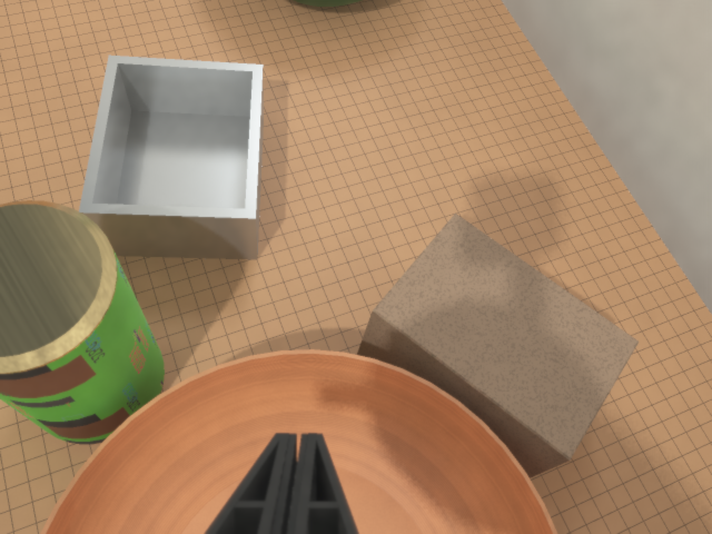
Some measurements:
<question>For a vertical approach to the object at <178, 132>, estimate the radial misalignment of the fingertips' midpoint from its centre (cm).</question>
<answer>20.7</answer>
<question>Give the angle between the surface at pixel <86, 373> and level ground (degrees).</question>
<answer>90</answer>
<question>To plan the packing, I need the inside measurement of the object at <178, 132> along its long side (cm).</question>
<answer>9.3</answer>
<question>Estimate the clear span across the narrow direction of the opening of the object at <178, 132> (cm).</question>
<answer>7.5</answer>
